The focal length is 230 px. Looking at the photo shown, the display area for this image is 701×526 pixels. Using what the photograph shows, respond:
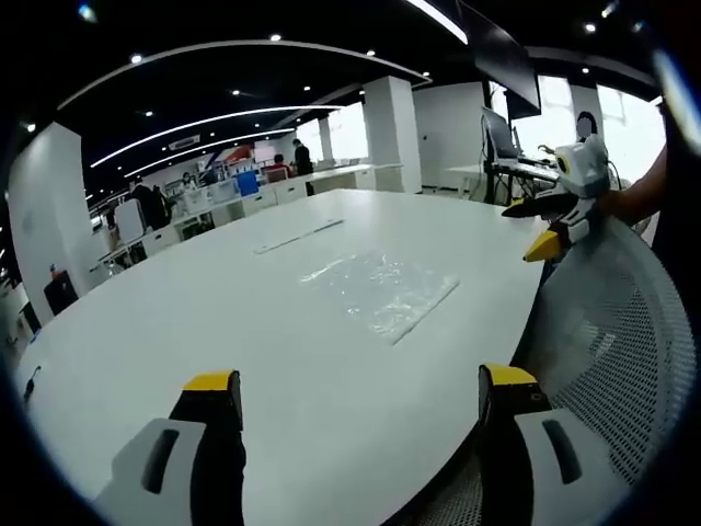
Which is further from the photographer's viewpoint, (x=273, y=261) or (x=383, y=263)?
(x=273, y=261)

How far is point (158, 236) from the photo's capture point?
156.8cm

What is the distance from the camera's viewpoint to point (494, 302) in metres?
0.29

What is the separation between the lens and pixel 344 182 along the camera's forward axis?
3164 millimetres

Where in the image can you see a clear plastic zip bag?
[381, 289]

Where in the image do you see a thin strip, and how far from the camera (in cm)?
(296,236), 66.9 cm

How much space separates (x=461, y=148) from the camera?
397.7 centimetres

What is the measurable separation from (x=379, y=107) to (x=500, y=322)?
15.807 feet

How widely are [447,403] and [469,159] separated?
192.65 inches

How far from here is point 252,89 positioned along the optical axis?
3.30 meters

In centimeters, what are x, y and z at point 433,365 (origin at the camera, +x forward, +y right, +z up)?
(22.2, 8.2, -10.9)

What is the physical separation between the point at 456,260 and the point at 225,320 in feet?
1.42

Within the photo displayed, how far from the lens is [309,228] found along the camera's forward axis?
724 mm

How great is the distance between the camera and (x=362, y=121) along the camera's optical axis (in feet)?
16.05

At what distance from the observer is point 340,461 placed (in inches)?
5.48

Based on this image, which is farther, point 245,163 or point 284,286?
point 245,163

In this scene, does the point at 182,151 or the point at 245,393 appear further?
the point at 182,151

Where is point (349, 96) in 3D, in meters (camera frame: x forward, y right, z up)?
(4.765, -0.168, 4.193)

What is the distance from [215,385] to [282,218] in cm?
89.6

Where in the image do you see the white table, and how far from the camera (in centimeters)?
(219, 308), 36.8 centimeters
